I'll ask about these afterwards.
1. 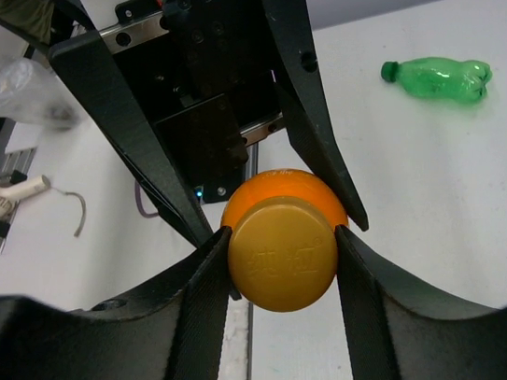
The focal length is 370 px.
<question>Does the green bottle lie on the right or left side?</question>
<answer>right</answer>
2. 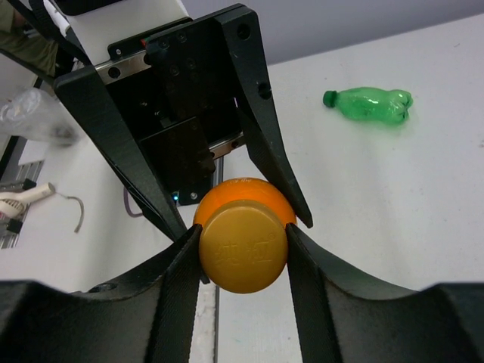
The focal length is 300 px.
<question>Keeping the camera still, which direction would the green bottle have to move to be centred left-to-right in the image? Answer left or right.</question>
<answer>left</answer>
